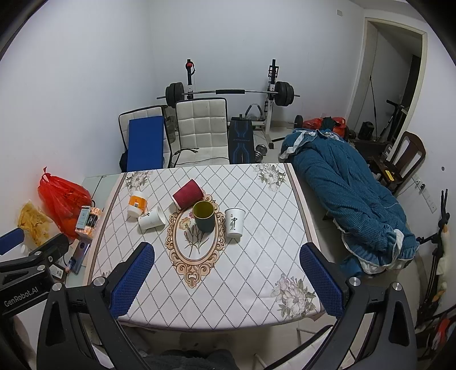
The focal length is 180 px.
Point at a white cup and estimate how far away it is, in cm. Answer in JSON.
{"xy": [235, 216], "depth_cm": 58.1}
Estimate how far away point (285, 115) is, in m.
2.358
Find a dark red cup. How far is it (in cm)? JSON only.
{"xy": [189, 194], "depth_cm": 64.3}
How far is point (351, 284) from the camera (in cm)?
6.3
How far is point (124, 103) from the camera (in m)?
1.198
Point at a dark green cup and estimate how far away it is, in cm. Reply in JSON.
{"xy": [203, 210], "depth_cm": 57.6}
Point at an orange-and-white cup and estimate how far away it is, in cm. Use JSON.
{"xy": [138, 202], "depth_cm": 62.4}
